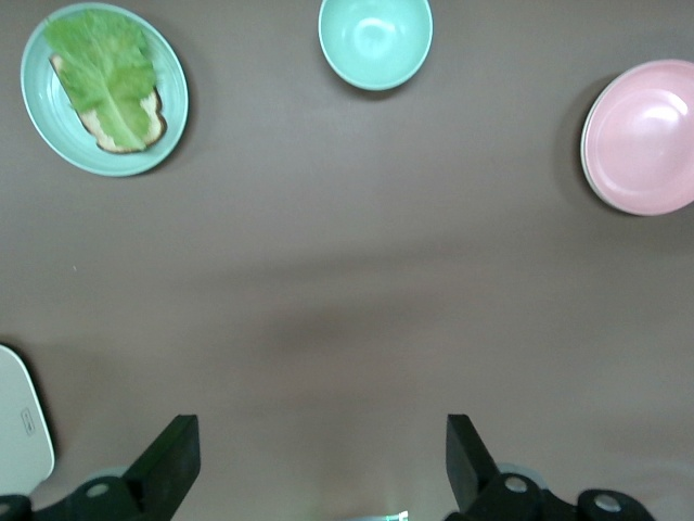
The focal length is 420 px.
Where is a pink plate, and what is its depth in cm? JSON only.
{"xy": [637, 143], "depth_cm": 57.2}
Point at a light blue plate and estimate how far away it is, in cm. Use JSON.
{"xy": [56, 122], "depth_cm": 54.0}
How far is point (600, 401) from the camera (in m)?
0.67
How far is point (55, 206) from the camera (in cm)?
57.1
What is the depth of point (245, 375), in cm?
63.5
